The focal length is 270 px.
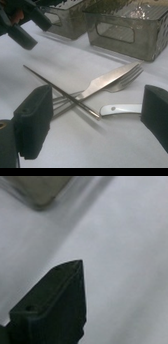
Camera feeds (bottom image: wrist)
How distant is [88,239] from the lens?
0.186m

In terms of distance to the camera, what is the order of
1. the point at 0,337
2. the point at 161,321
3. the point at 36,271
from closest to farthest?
the point at 0,337 → the point at 161,321 → the point at 36,271

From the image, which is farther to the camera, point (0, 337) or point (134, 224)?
point (134, 224)

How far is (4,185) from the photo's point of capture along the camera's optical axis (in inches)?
7.32

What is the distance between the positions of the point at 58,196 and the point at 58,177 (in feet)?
0.058

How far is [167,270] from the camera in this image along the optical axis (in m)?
0.170

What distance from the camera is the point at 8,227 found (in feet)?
0.652

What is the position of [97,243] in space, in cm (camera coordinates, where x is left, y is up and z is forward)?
(-0.9, 1.1, 18.4)

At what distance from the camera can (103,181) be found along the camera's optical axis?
19.4 centimetres

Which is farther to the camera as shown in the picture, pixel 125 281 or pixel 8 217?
pixel 8 217

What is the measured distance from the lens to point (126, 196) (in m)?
0.188

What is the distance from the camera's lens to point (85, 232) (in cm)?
18.7

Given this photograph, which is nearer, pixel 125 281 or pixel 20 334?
pixel 20 334

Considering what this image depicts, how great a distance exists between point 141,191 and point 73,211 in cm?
5.0

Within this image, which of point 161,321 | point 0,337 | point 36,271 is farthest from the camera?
point 36,271

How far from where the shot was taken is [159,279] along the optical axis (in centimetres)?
16.9

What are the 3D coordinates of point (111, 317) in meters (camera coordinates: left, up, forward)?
(-0.018, -0.036, 0.170)

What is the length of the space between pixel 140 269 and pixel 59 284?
100 mm

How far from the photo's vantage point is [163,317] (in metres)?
0.163

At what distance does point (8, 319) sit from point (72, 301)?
0.346 ft

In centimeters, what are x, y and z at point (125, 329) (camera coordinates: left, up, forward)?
(-2.6, -4.3, 16.6)

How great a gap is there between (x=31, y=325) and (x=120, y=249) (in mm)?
119

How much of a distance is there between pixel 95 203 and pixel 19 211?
0.173 feet
